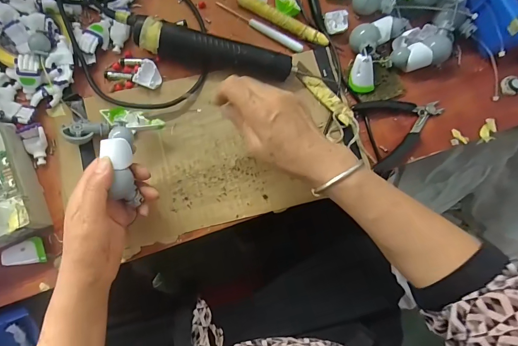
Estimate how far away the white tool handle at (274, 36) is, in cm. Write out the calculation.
Edges: (248, 21), (303, 50)
Actual size across the view ≈ 8.2 cm
Apparent size = sqrt((303 - 248)^2 + (50 - 21)^2) = 62 px
Focal length ≈ 320 px
Depth = focal length * actual size / apparent size = 320 * 8.2 / 62 = 42.3 cm
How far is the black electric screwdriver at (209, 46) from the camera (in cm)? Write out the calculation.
Edges: (130, 31), (289, 75)
Actual size across the view ≈ 20.4 cm
Apparent size = sqrt((289 - 130)^2 + (75 - 31)^2) = 165 px
Depth = focal length * actual size / apparent size = 320 * 20.4 / 165 = 39.6 cm
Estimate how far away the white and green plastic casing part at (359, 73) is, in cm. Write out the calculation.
Edges: (359, 53), (361, 93)
Actual size across the view ≈ 5.0 cm
Apparent size = sqrt((361 - 359)^2 + (93 - 53)^2) = 40 px
Depth = focal length * actual size / apparent size = 320 * 5.0 / 40 = 40.0 cm
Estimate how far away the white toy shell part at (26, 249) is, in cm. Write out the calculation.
Edges: (0, 256), (45, 250)
Actual size across the view ≈ 5.0 cm
Apparent size = sqrt((45 - 0)^2 + (256 - 250)^2) = 45 px
Depth = focal length * actual size / apparent size = 320 * 5.0 / 45 = 35.6 cm
